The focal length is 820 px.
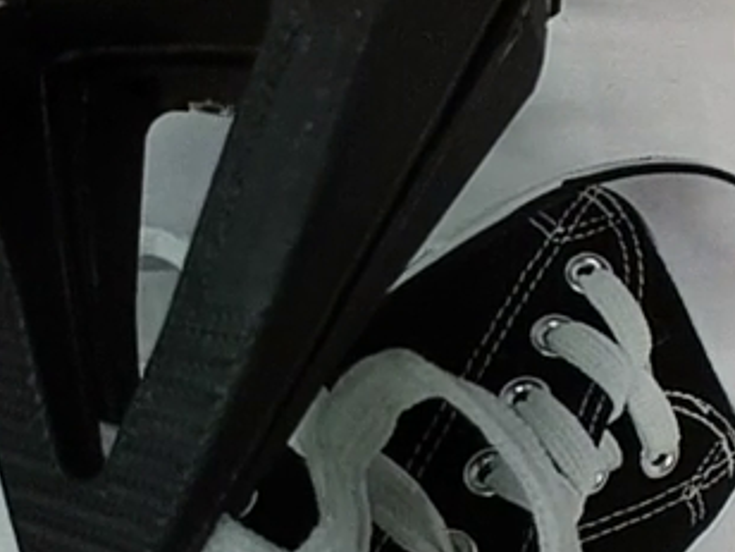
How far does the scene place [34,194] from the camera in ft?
0.27

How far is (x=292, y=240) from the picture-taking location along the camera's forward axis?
0.215ft

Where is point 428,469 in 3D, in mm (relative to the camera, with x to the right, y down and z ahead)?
(10, 32, 132)

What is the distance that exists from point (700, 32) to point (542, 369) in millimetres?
176

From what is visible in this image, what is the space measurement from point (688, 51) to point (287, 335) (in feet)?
0.77

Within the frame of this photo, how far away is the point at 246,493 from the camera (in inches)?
3.17

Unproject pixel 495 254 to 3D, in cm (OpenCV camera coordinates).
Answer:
(2.6, -0.4, 16.5)

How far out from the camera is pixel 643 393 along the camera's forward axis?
153 millimetres

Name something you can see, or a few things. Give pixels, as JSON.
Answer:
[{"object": "shoe", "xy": [619, 483]}]

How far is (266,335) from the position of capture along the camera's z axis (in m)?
0.07

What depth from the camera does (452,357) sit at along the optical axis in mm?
150

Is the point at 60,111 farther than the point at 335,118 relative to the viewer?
Yes

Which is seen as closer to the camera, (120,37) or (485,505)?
(120,37)

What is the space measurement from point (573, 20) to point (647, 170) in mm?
78

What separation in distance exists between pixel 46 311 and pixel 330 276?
31 millimetres

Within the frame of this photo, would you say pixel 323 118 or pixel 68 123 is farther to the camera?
pixel 68 123

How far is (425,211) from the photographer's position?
3.34 inches

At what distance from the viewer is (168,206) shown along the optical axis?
0.18 meters
